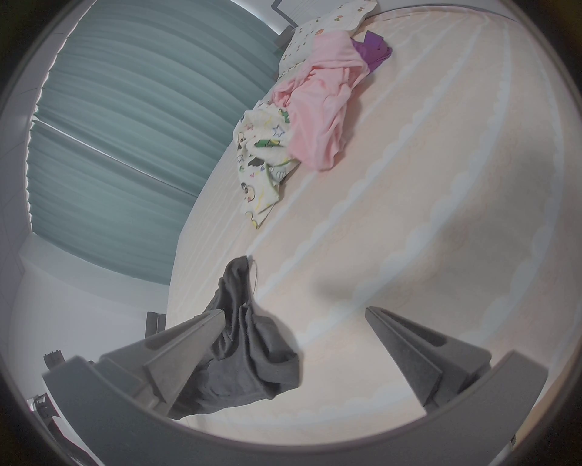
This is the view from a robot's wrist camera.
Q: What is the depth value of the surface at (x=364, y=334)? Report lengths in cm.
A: That's 10.0 centimetres.
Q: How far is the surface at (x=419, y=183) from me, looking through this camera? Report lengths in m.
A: Close to 0.106 metres.
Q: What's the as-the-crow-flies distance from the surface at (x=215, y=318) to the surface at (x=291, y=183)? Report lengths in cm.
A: About 20.5 centimetres, straight-line.
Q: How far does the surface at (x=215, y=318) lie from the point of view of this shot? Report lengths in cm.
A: Roughly 8.1 centimetres from the viewpoint.
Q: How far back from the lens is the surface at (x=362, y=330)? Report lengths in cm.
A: That's 10.2 centimetres.
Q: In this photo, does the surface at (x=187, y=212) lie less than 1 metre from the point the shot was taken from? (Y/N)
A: N
